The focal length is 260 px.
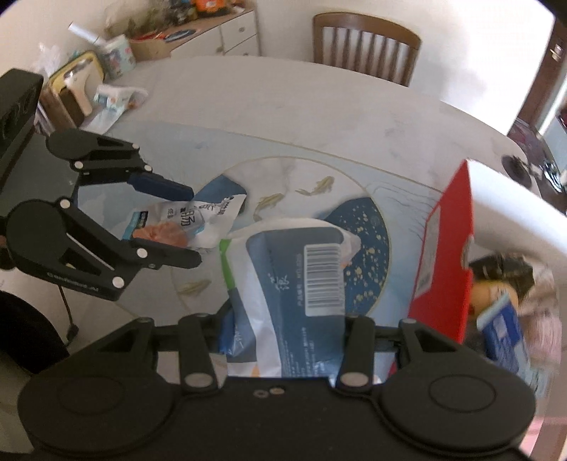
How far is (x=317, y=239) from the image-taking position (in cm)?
10.7

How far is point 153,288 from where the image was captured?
0.857 feet

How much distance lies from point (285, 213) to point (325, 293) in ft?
0.684

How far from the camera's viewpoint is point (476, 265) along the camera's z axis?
0.229 metres

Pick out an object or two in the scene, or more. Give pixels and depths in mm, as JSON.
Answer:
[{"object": "blue-and-white plastic bag", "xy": [294, 284], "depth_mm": 102}]

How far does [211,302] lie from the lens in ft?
0.823

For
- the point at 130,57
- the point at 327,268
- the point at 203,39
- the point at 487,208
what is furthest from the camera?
the point at 203,39

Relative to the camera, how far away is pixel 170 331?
3.27 inches

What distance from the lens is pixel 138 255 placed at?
0.477 feet

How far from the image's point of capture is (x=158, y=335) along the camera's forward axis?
0.262 ft

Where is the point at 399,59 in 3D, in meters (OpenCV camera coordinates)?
(0.505, -0.764, 0.823)

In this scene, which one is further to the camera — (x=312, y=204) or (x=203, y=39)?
(x=203, y=39)

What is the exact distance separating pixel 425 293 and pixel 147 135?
0.471 metres

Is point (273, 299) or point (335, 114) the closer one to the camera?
point (273, 299)

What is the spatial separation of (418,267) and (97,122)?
2.064 ft

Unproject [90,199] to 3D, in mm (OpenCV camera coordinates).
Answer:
(-293, -67, 335)

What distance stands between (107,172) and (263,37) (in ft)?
4.137

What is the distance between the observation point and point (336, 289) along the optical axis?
96mm
